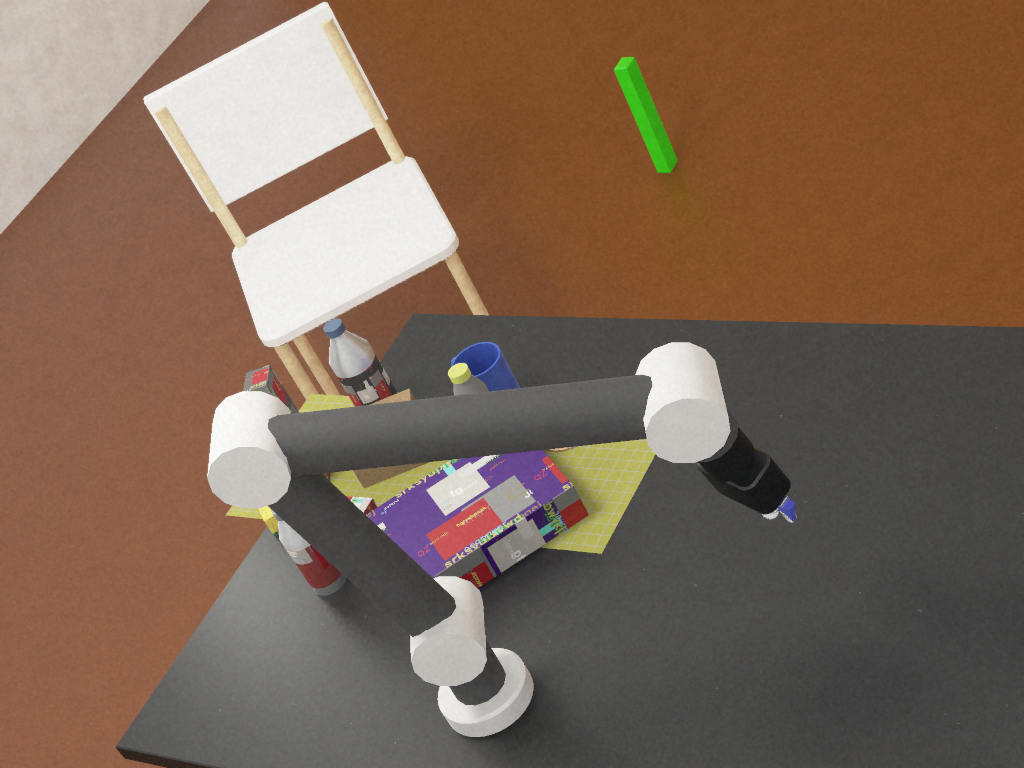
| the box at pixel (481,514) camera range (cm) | 260 |
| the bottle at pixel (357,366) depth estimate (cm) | 285 |
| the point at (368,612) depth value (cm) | 264 |
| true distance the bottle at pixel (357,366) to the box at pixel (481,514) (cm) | 37 |
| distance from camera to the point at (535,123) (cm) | 493 |
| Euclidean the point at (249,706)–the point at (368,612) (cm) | 20 |
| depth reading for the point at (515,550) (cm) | 258 |
